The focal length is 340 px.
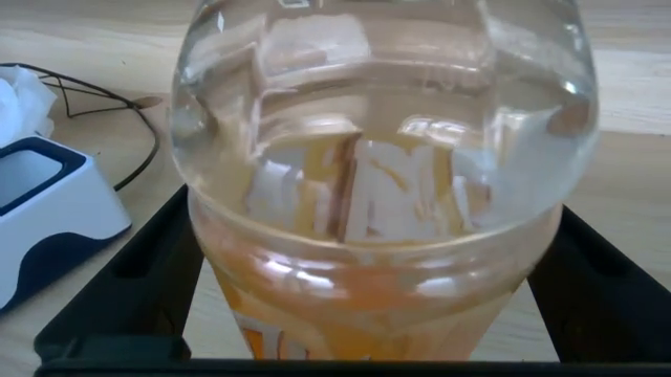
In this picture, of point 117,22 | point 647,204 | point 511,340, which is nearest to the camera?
point 511,340

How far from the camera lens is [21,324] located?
207mm

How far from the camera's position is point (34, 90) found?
0.383m

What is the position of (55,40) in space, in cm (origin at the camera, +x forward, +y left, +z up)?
(52.3, 43.0, 22.6)

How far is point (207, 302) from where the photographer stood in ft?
0.709

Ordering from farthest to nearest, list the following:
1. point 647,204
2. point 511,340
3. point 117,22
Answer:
1. point 117,22
2. point 647,204
3. point 511,340

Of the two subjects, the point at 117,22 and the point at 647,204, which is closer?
the point at 647,204

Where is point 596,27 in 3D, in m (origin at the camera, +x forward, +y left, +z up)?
(0.313, -0.239, 0.147)

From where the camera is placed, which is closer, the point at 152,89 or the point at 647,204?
the point at 647,204

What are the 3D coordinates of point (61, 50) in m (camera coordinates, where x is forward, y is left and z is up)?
(0.531, 0.427, 0.213)

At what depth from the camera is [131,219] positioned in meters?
0.288

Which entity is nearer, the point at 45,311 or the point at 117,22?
the point at 45,311

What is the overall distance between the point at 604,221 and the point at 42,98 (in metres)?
0.563

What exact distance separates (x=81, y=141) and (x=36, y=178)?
220 millimetres

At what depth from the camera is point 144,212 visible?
29.5cm

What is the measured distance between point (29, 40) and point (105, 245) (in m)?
0.501

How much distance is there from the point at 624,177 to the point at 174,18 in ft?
1.769

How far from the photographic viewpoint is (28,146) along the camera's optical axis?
258 millimetres

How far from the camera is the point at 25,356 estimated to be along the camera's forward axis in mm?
189

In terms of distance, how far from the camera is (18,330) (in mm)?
203

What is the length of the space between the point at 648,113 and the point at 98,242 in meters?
0.507

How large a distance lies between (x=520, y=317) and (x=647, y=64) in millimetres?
286

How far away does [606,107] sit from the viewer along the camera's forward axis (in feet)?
1.134
